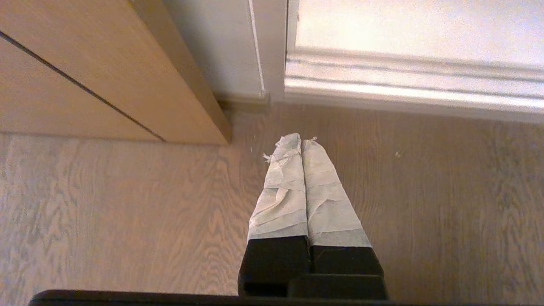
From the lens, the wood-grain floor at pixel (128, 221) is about 665 mm away.
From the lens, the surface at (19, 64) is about 338 mm away.
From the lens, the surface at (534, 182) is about 665 mm away.
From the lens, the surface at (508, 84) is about 640 mm away.
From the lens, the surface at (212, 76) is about 575 mm away.
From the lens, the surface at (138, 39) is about 271 mm away.
